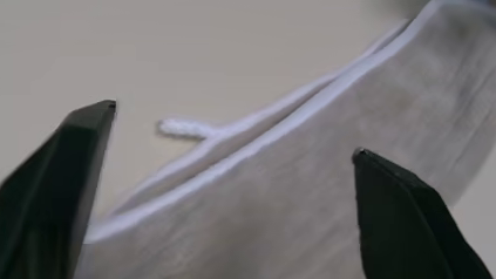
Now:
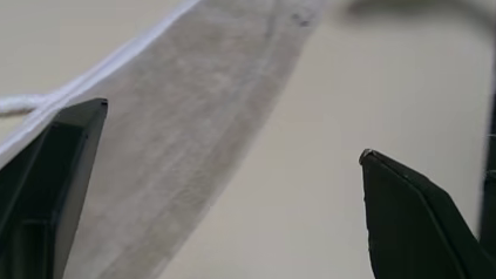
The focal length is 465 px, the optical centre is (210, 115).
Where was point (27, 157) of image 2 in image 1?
on the gripper
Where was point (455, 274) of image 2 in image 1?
on the gripper
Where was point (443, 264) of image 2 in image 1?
on the gripper
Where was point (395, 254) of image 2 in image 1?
on the gripper
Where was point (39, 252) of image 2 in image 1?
on the gripper
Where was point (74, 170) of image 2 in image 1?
on the gripper
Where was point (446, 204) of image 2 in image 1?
on the gripper
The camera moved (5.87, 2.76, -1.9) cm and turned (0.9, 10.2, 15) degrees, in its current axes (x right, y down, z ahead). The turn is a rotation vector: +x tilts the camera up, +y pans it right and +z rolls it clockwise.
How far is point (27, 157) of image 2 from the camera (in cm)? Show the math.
In image 1: it moves with the camera, so can't triangulate
Depth ≈ 8.9 cm
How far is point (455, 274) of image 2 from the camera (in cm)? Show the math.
In image 1: it moves with the camera, so can't triangulate
Depth ≈ 8.2 cm
